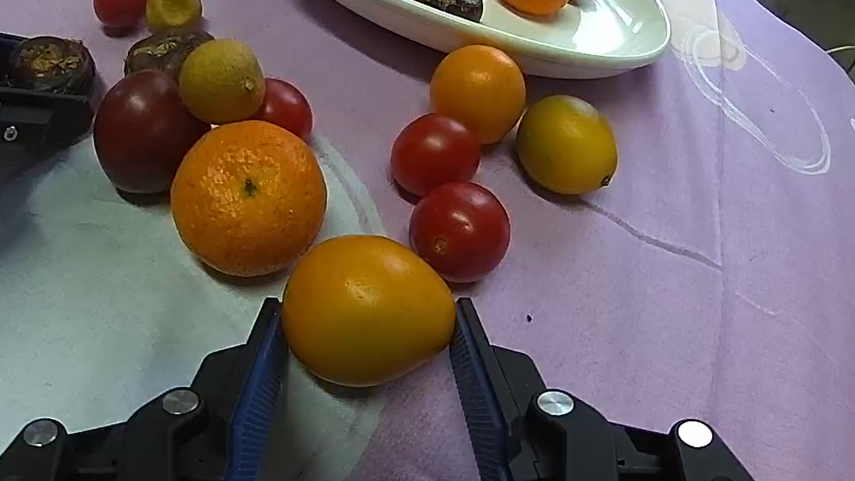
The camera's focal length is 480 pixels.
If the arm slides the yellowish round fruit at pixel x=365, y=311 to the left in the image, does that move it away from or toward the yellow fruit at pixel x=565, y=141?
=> away from
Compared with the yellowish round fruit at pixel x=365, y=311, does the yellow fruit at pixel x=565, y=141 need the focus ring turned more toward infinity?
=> yes
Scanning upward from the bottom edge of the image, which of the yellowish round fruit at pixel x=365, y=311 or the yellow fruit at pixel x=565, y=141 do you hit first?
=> the yellowish round fruit
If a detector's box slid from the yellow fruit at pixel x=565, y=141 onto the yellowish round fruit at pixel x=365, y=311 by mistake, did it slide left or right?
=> left
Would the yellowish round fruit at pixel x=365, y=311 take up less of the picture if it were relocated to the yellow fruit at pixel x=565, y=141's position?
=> yes
